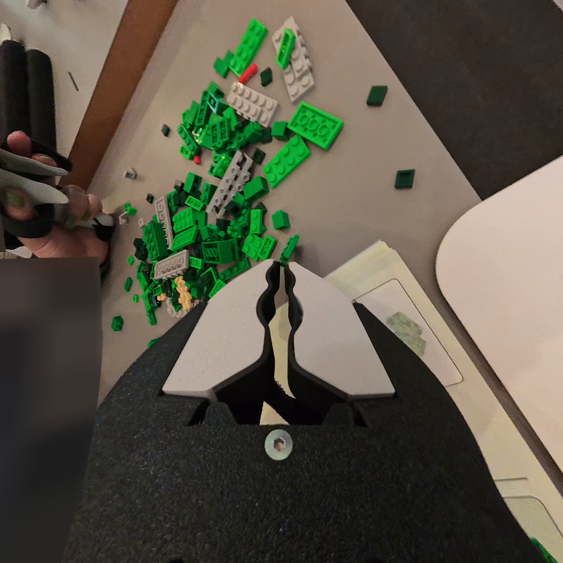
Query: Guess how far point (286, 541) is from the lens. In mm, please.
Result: 38 mm.
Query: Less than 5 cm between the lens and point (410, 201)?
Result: Nope.
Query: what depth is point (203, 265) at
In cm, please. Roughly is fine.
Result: 19 cm.
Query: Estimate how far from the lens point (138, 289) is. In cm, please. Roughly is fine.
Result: 27 cm.
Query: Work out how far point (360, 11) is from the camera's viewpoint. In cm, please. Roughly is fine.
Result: 12 cm.
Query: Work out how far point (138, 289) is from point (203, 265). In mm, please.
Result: 128 mm.
